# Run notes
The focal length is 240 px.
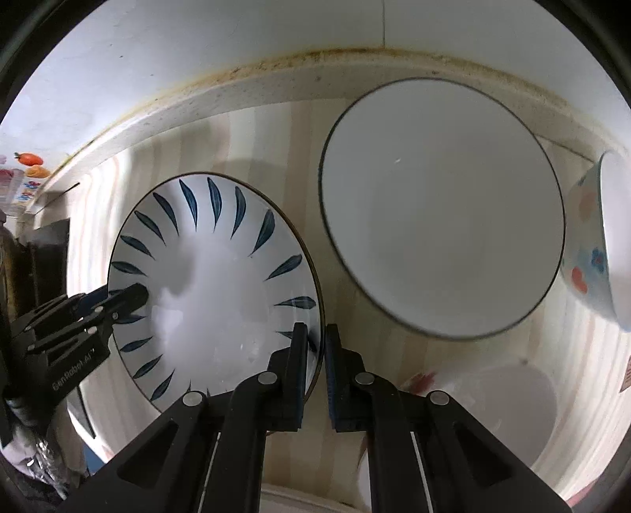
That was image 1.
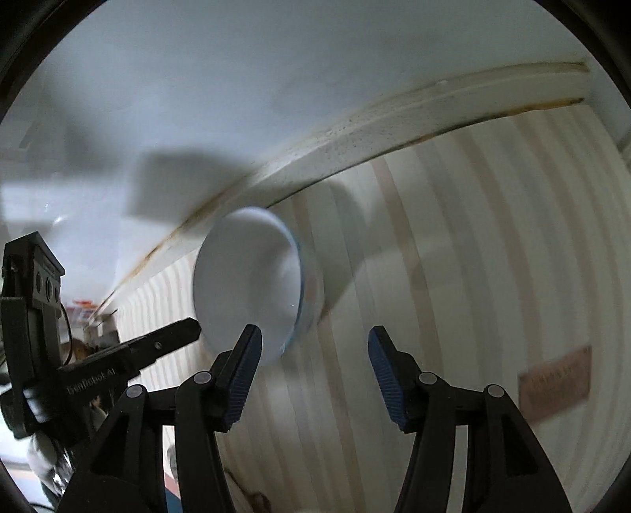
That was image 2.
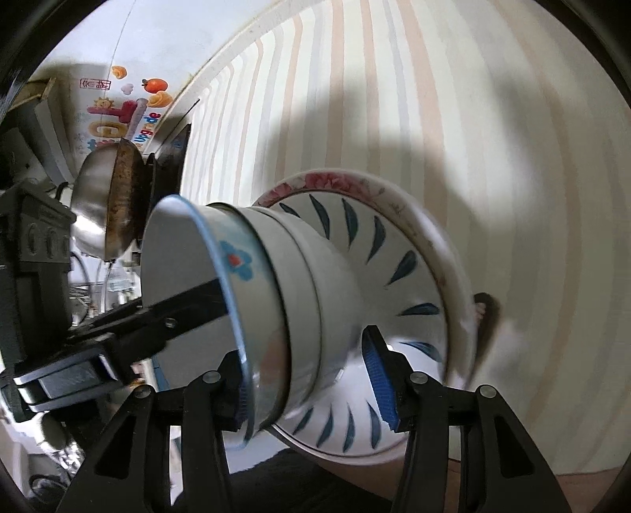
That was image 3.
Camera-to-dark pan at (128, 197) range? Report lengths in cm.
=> 35.7 cm
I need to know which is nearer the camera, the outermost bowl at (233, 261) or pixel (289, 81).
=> The outermost bowl at (233, 261)
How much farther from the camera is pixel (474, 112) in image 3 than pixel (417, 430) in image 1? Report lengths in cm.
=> 4.5 cm
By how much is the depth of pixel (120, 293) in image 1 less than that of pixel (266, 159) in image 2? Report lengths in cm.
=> 4.6 cm
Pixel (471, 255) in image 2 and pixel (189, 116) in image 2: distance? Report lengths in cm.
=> 19.6 cm
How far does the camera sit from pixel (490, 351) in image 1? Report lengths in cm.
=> 11.6 cm
